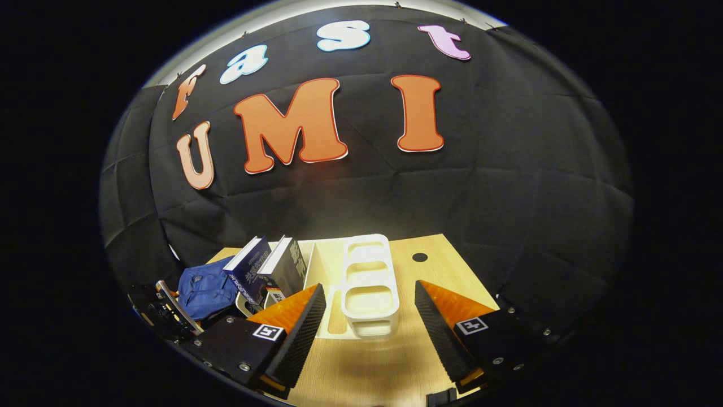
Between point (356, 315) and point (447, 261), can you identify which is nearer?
point (356, 315)

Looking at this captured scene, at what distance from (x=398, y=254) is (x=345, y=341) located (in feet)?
1.32

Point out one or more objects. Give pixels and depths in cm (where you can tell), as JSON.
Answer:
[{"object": "schoolbag", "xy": [206, 288]}, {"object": "bookshelf", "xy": [366, 277], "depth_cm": 32.8}]

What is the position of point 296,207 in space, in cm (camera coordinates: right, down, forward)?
(-22.7, -0.3, 60.4)

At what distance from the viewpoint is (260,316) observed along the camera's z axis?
0.08 meters

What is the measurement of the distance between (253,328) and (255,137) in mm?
591

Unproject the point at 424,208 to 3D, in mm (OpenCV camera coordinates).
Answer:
(230, 1, 641)

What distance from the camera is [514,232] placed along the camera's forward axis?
2.079 ft

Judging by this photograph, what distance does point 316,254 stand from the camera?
444 mm

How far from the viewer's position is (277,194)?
57.4 cm

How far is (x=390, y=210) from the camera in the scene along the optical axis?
63.3 centimetres

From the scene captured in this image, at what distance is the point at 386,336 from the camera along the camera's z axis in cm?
29.3

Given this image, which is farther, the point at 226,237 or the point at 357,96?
the point at 226,237

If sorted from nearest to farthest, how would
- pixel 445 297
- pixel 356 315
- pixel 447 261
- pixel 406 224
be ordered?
pixel 445 297 → pixel 356 315 → pixel 447 261 → pixel 406 224

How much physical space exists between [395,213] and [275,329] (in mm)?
601

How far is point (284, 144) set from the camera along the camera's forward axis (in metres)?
0.49

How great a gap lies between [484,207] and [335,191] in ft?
1.96

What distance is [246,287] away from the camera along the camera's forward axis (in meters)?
0.27
